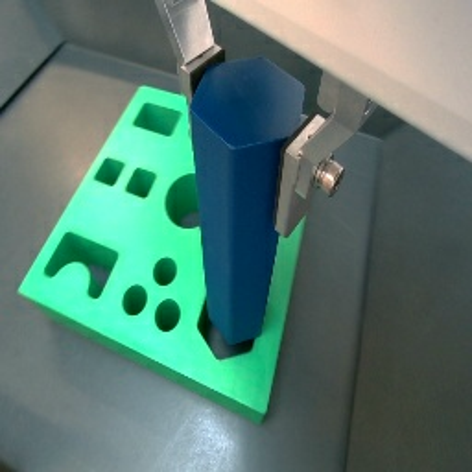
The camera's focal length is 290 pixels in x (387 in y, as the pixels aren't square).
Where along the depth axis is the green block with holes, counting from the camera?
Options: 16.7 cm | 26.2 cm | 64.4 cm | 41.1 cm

26.2 cm

